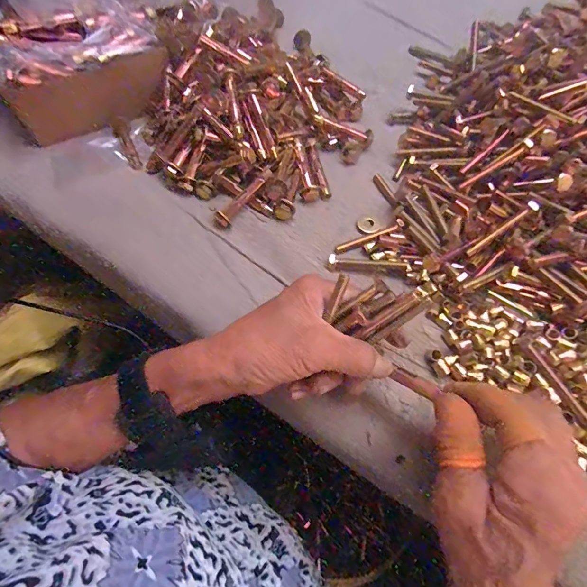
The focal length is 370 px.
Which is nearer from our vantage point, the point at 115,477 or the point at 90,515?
the point at 90,515

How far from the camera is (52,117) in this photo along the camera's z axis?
0.344 meters

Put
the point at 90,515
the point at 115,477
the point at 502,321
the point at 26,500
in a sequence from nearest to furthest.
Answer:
the point at 26,500
the point at 90,515
the point at 115,477
the point at 502,321

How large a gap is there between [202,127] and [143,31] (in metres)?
0.113

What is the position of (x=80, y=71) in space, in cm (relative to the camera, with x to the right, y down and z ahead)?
(-19.1, -19.9, 33.3)

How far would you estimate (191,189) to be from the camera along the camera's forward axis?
0.338m

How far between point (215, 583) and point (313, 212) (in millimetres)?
286

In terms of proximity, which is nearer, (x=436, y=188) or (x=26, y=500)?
(x=26, y=500)

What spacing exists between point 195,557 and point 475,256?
286mm

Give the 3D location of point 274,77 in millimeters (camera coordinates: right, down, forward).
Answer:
(-19, -216, 372)

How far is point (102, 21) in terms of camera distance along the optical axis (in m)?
0.323

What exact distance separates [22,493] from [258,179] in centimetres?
26.6

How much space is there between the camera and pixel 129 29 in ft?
1.108

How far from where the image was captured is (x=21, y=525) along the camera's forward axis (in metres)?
0.194

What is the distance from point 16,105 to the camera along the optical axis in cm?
32.7

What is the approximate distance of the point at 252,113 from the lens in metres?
0.333

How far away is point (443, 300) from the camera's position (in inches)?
11.43

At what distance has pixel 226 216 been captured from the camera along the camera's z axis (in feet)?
1.073

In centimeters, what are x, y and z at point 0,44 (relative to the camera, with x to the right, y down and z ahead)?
(-24.4, -20.7, 30.9)

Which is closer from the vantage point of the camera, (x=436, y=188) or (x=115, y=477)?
(x=115, y=477)

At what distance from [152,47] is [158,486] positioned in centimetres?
37.7

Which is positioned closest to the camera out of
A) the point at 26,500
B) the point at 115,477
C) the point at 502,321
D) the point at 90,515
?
the point at 26,500

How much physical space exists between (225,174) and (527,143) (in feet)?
0.852
